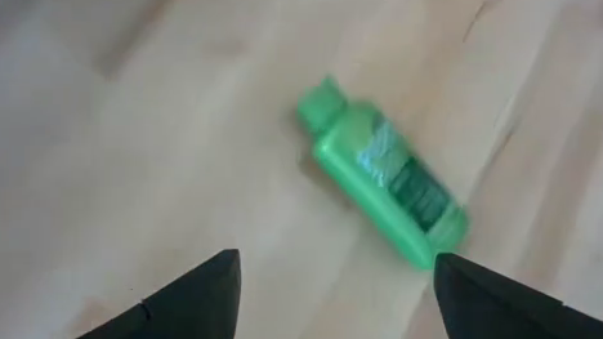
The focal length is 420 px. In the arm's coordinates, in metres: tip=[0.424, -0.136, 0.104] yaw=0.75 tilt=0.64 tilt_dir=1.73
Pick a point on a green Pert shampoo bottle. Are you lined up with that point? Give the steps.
Green Pert shampoo bottle: pixel (362, 152)
Going straight down, the gripper lands at: (251, 268)
Gap right in the picture ~ 0.041 m
Gap up in the picture ~ 0.050 m
Picture right, in the arm's axes = (cos(yaw), sin(yaw)) = (cos(0.75), sin(0.75)) = (0.732, 0.682)
Picture up, in the arm's axes = (-sin(yaw), cos(yaw)) = (-0.682, 0.732)
Move = gap right * picture right + gap up * picture up = 0.041 * (0.732, 0.682) + 0.050 * (-0.682, 0.732) = (-0.004, 0.065) m
New position = tip + move = (0.424, -0.136) + (-0.004, 0.065) = (0.420, -0.071) m
Distance to move = sqrt((-0.004)**2 + 0.065**2) = 0.065 m
Lined up (within 0.02 m)? 0.065 >= 0.02, so no
